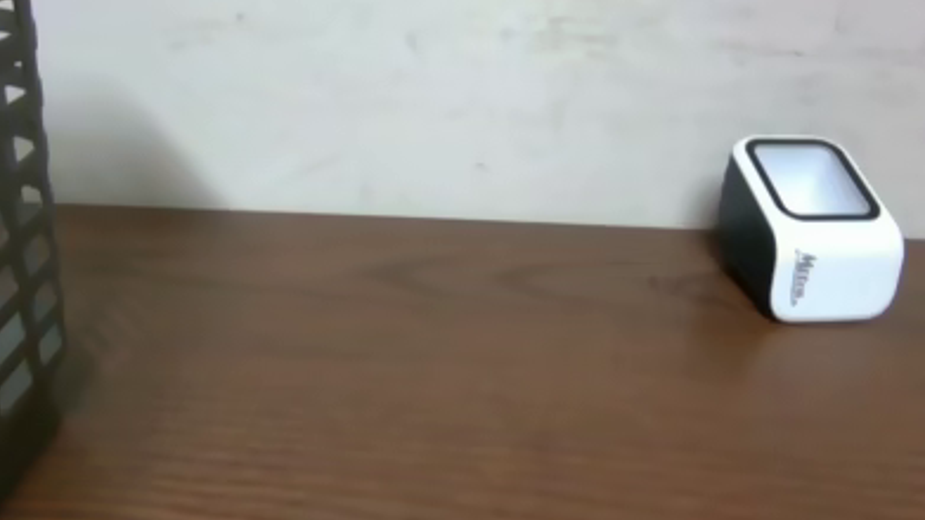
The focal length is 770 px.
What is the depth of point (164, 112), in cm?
56.4
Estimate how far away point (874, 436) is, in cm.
39.9
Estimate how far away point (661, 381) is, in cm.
43.2
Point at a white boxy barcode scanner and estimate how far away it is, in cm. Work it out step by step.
Location: (810, 235)
Endpoints: (720, 229), (897, 229)
Apparent size = 897 - 720 = 177 px
Real size ≈ 11.1 cm
Distance from the camera = focal length × real size / apparent size = 770 × 11.1 / 177 = 48.3 cm
